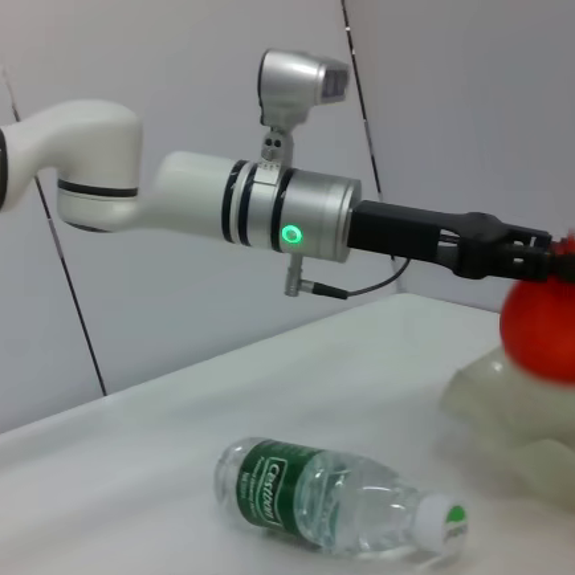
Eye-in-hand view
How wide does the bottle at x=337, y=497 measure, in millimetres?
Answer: Something like 63 millimetres.
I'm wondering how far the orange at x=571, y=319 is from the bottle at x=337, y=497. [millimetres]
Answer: The distance is about 174 millimetres.
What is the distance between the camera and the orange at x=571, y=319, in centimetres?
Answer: The orange at x=571, y=319 sits about 47.4 centimetres away.
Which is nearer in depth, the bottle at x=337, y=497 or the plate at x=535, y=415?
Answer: The bottle, it seems.
